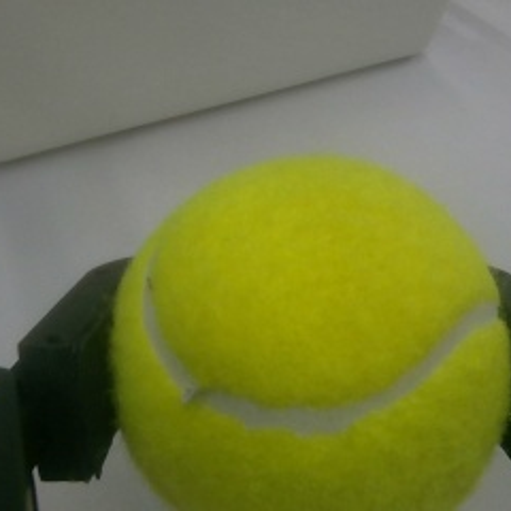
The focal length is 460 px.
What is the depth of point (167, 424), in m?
0.066
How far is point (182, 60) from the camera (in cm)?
19.7
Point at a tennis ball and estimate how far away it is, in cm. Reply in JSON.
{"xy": [311, 354], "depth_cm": 6.3}
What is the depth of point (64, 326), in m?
0.070
